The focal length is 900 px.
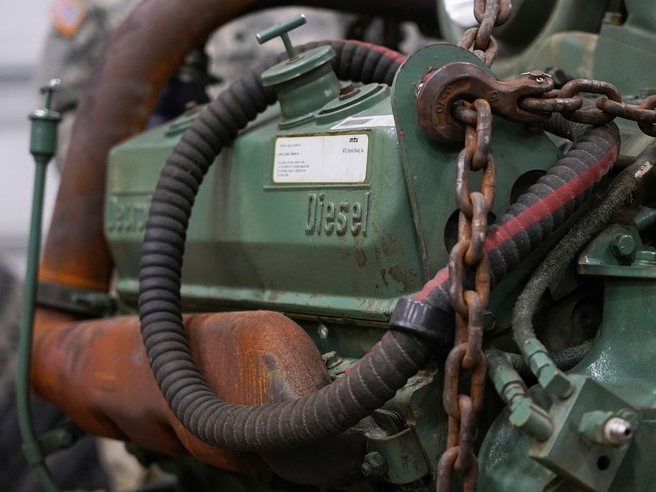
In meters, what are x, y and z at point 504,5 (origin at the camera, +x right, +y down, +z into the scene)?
(0.22, -0.31, 1.14)

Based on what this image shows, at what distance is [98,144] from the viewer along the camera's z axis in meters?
1.92

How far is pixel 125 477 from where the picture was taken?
2.90 m

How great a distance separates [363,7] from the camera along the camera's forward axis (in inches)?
86.7

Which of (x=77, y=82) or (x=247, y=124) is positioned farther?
(x=77, y=82)

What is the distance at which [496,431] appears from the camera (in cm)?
109

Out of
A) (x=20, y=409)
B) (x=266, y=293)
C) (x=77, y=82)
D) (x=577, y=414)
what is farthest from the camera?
(x=77, y=82)

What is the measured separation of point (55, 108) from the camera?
117 inches

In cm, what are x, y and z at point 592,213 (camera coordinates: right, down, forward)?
(33, -4, 113)

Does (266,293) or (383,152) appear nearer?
(383,152)

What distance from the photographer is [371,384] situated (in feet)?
3.29

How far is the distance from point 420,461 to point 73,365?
0.74m

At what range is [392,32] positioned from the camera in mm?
2287

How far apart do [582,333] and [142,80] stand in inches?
45.4

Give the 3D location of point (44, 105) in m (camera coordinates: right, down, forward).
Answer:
(-0.57, -0.28, 1.81)

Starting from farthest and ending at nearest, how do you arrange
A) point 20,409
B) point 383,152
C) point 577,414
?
point 20,409, point 383,152, point 577,414

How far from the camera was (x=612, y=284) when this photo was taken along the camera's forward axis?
111 cm

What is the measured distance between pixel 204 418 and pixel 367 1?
4.40 ft

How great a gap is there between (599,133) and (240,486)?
0.86 metres

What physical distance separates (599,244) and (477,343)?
0.85 ft

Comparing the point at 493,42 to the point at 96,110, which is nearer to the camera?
the point at 493,42

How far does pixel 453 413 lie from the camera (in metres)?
0.98

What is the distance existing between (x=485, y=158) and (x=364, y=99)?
0.32m
